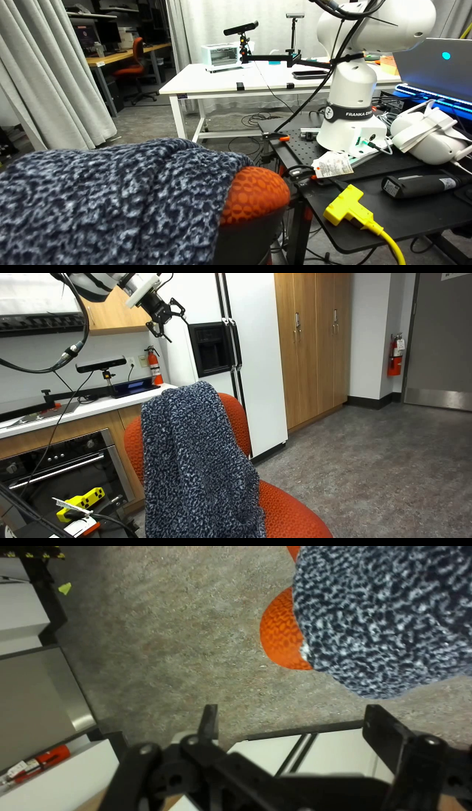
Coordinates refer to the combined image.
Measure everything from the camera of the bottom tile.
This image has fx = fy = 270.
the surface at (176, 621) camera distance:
1.90 m.
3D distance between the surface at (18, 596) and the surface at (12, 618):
0.21 m.
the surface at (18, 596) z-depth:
2.31 m.
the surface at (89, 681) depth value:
2.85 m.
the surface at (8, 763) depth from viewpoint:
2.27 m.
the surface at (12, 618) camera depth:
2.26 m.
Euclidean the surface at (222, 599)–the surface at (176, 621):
0.43 m.
